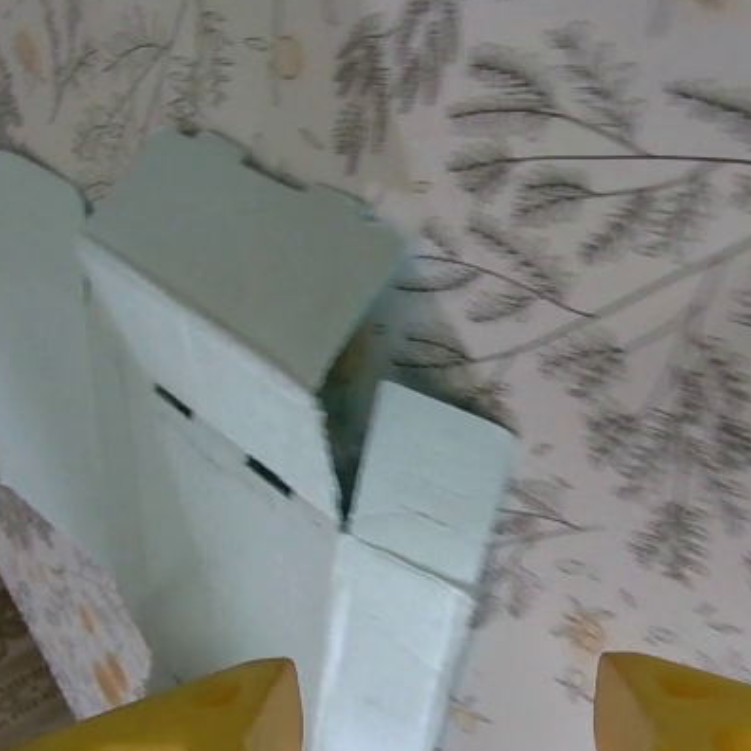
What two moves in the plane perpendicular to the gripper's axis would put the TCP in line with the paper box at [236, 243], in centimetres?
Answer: 5.1 cm left / 3.2 cm up
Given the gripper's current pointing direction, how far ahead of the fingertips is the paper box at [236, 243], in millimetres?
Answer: 115 mm
